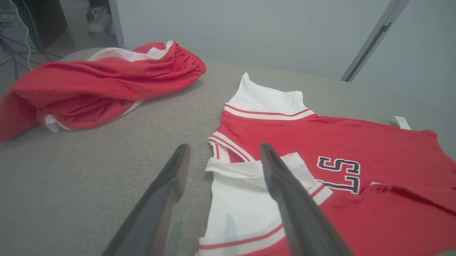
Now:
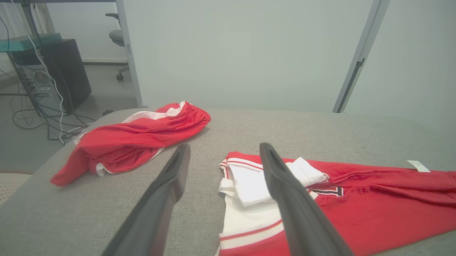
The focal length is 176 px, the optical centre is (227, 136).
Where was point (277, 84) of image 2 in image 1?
[286, 40]
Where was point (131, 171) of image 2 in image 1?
[96, 129]
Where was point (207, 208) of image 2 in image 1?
[193, 186]
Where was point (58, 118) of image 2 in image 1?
[25, 55]
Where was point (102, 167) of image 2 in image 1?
[54, 120]
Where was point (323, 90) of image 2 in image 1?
[336, 54]
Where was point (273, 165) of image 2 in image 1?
on the gripper
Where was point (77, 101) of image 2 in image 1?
[50, 36]
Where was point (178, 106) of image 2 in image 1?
[163, 47]
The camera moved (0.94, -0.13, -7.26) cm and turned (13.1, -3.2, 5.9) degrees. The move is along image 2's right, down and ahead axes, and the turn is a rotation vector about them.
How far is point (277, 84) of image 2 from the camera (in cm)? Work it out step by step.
Same point in image 1: (286, 40)
Lens distortion: small
Without the rotation = (286, 40) rotated by (-13.1, 3.2, -5.9) degrees = (284, 81)
Disparity in x = 284 - 277 = 7 px, too small to triangulate
Depth by eye ≈ 82.2 cm
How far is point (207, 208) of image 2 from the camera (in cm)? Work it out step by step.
Same point in image 1: (193, 186)
Lens distortion: small
Without the rotation = (193, 186) rotated by (-13.1, 3.2, -5.9) degrees = (208, 236)
Disparity in y = 236 - 208 = 28 px
Pixels from centre = 236 - 136 = 100 px
Depth = (focal length * move down - pixels from centre * move ahead) / disparity = (176 * (-0.13) - 100 * (-7.26)) / 28 = (-22.88 - (-726)) / 28 = 703.12 / 28 = 25.1 cm
